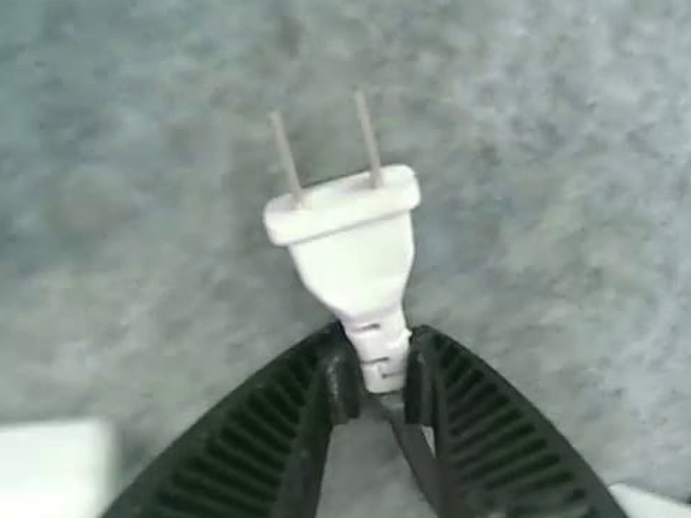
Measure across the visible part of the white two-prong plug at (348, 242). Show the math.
Real span ≈ 2.2 cm
Edge pixels: (268, 236), (414, 247)
Span in the image = √((414 - 268)² + (247 - 236)²) = 146 px
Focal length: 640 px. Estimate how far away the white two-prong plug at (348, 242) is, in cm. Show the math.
Depth = focal length × real span / span in the image = 640 × 2.2 / 146 = 9.6 cm
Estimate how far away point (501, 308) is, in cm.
12.7
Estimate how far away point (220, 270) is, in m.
0.107
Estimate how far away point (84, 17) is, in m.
0.090
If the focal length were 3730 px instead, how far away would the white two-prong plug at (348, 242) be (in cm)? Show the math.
Depth = focal length × real span / span in the image = 3730 × 2.2 / 146 = 56.2 cm
